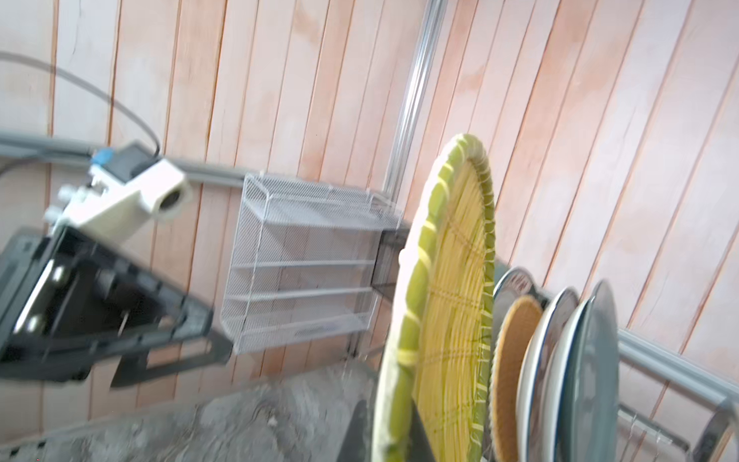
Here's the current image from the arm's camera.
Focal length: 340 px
| closer: the spot at pixel [293, 239] or the yellow woven plate at [452, 325] | the yellow woven plate at [452, 325] |
| the spot at pixel [489, 201] distance from lens | 165 millimetres |
| camera depth of the spot at pixel [676, 121] | 494 millimetres |
